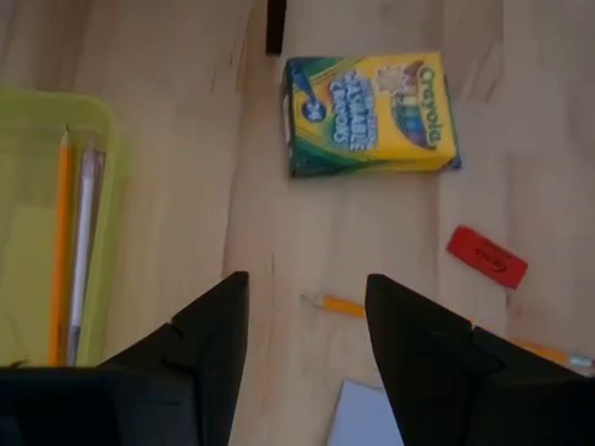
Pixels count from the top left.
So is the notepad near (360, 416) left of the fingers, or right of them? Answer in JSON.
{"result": "right"}
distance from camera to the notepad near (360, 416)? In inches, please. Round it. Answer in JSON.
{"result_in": 9}
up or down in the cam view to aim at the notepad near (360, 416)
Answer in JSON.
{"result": "down"}
